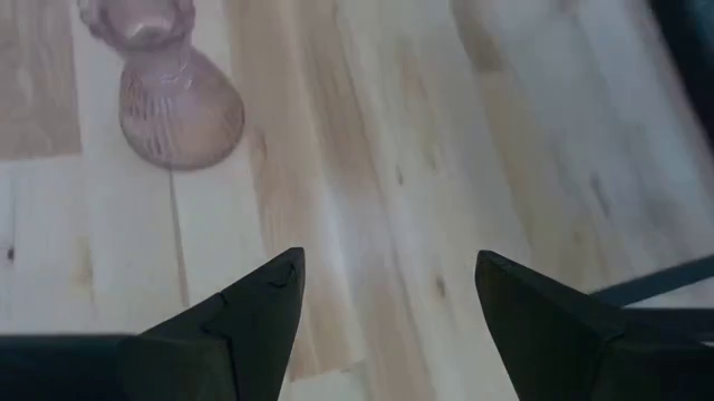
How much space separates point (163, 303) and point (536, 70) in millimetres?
319

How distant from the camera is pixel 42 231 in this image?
0.609 ft

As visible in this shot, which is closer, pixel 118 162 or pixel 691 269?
pixel 118 162

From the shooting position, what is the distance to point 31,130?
7.71 inches

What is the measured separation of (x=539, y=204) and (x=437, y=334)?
125 millimetres

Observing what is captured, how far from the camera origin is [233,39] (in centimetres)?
23.9

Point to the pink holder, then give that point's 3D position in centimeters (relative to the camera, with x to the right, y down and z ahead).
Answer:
[167,95], at (-9.1, -5.1, 17.2)

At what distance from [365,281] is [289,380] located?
0.069m

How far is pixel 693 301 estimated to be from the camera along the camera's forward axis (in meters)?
0.282

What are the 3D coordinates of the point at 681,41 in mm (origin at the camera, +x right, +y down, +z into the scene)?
(130, -65, 146)

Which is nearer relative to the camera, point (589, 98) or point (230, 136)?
point (230, 136)

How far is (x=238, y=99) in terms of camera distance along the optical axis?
22.1 cm

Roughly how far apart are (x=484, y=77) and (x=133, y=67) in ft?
0.786

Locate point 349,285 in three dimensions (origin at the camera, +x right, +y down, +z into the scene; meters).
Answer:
(-0.005, 0.050, 0.219)

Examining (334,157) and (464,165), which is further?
(464,165)

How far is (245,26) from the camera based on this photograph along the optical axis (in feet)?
0.802

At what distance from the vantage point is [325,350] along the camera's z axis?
20.6 centimetres

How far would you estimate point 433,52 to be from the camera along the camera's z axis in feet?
0.914
